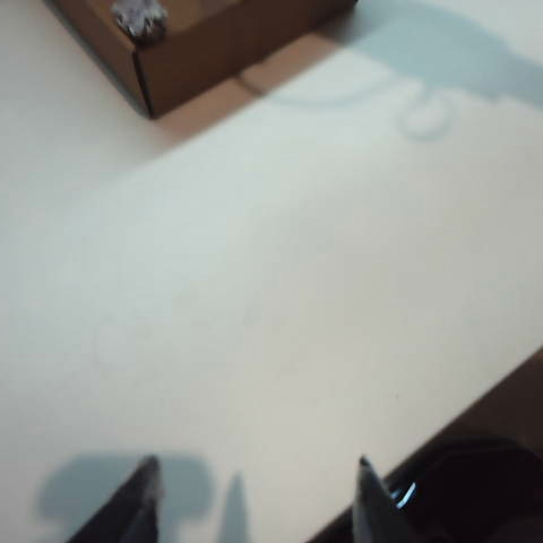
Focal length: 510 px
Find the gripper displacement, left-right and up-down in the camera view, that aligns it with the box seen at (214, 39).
left 59 mm / up 48 mm
